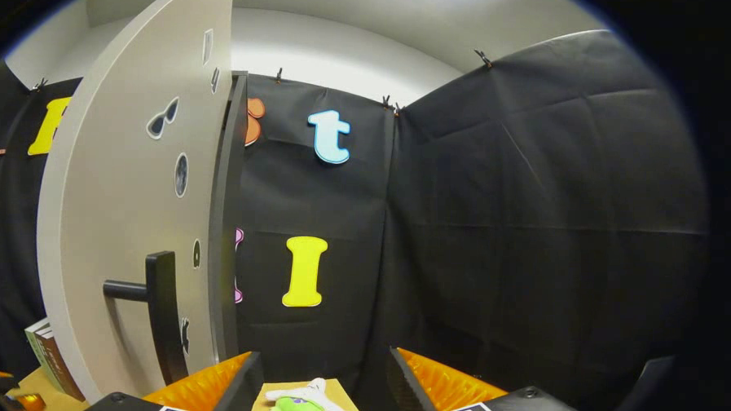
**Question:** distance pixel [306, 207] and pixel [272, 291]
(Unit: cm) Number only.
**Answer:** 40.5

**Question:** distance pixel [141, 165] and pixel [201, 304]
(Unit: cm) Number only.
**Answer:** 28.2

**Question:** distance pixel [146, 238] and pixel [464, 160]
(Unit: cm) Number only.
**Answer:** 90.4

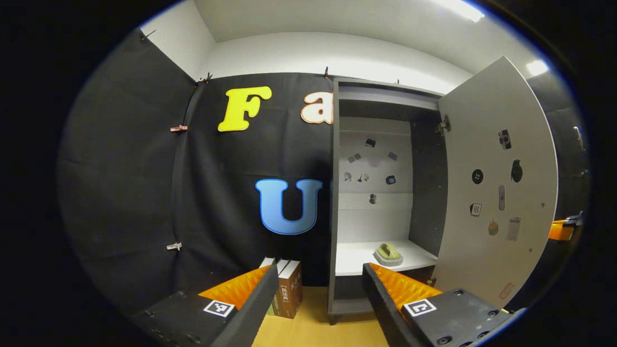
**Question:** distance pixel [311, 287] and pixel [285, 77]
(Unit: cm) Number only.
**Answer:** 136.7

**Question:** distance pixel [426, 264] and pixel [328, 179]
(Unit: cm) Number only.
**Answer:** 62.6

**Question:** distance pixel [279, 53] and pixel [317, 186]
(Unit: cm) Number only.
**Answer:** 104.3

